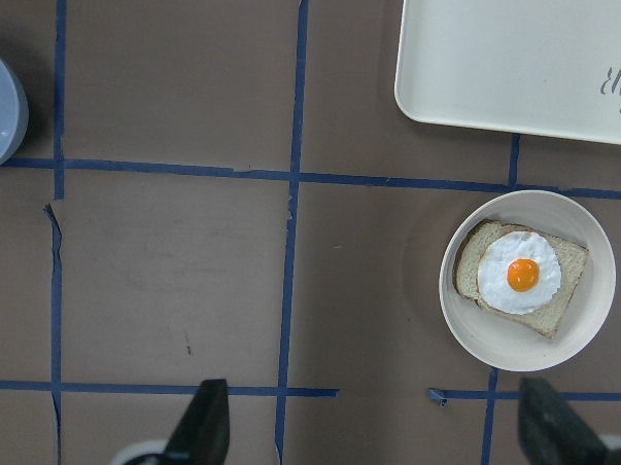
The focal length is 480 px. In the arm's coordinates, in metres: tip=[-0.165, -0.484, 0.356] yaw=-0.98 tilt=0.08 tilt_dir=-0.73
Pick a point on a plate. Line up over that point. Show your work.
Plate: pixel (499, 342)
Spot straight below the gripper: (317, 244)
Offset right in the image: about 0.204 m
Offset up in the image: about -0.115 m
Image right, in the arm's axes = (cos(yaw), sin(yaw)) = (cos(-0.98), sin(-0.98)) = (0.557, -0.830)
Image up, in the arm's axes = (-sin(yaw), cos(yaw)) = (0.830, 0.557)
Move = offset right * image right + offset up * image up = 0.204 * (0.557, -0.830) + (-0.115) * (0.830, 0.557) = (0.018, -0.233) m
Goal = tip + move = (-0.165, -0.484) + (0.018, -0.233) = (-0.147, -0.717) m
Distance to move = sqrt(0.018^2 + (-0.233)^2) = 0.234 m
Lined up before the move (within 0.02 m)? 0.234 >= 0.02, so no
